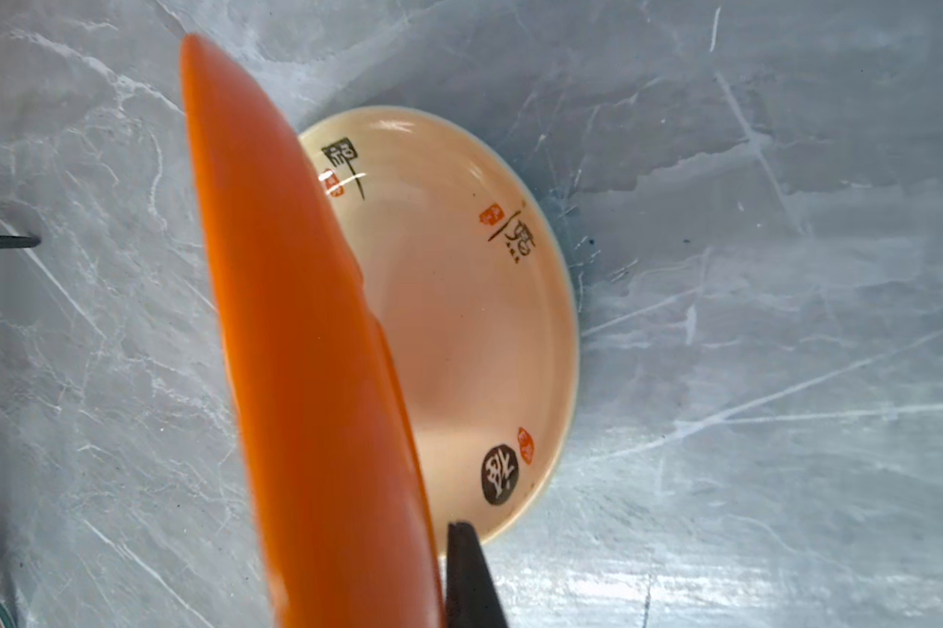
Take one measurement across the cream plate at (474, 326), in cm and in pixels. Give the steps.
Actual size ≈ 12.8 cm
Edge pixels: (401, 107), (533, 500)
Apparent size = √((533 - 401)² + (500 - 107)²) = 415 px
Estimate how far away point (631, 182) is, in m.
0.163
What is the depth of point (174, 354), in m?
0.268
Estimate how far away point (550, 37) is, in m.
0.172
